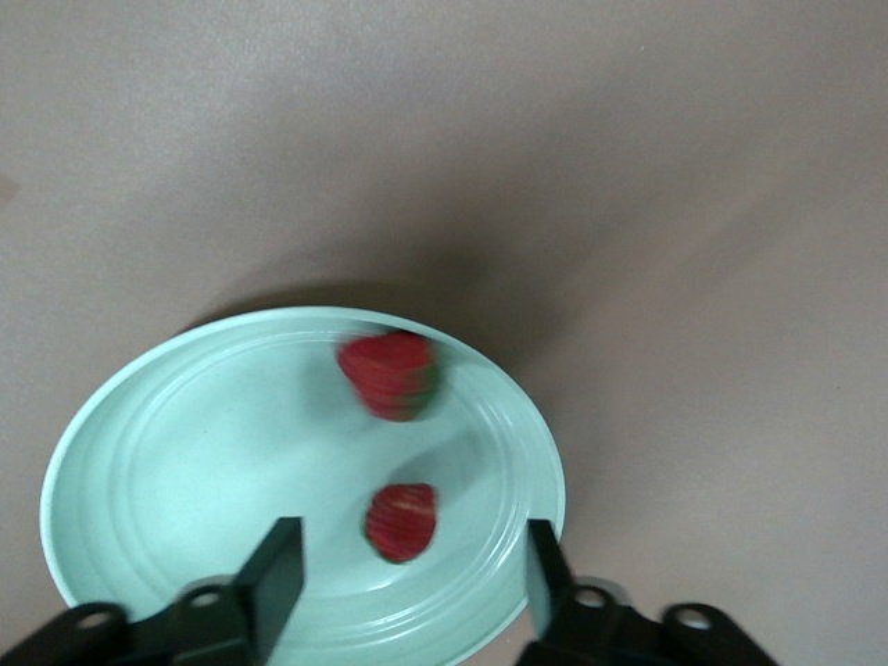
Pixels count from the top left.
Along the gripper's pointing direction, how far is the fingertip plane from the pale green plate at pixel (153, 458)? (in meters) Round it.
0.04
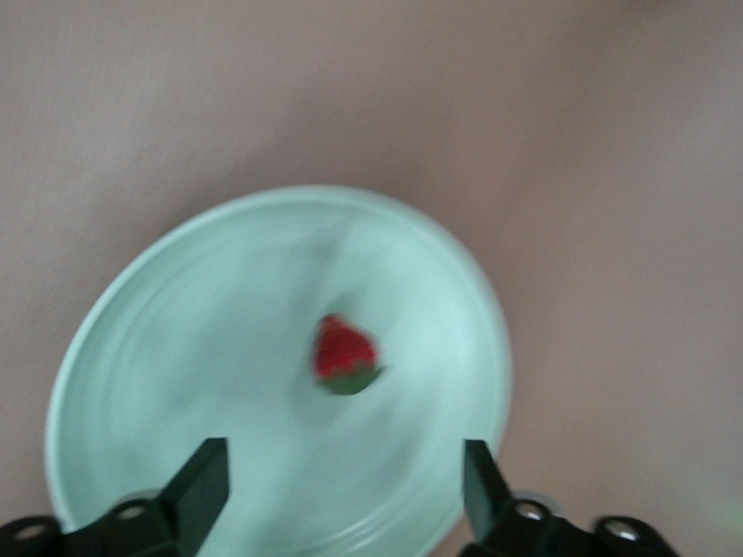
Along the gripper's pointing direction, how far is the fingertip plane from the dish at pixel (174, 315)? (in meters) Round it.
0.03
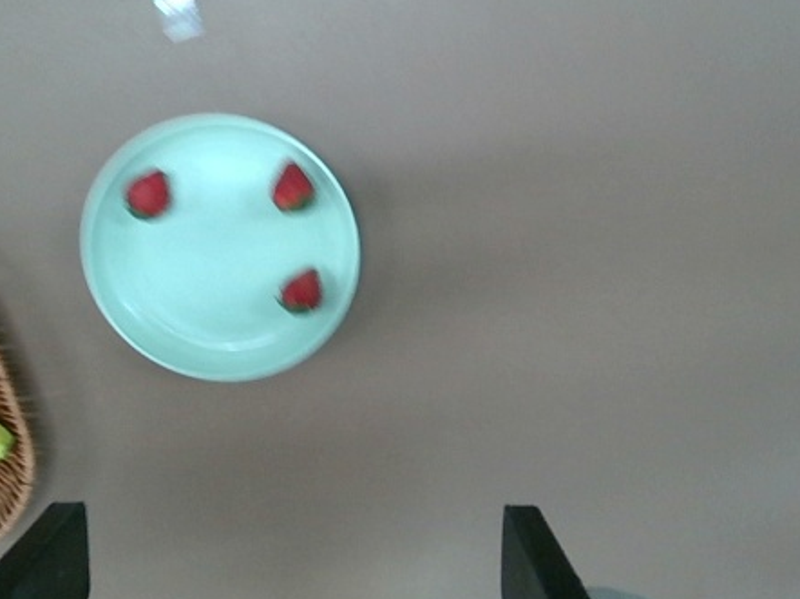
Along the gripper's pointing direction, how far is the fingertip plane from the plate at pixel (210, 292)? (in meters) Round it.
0.37
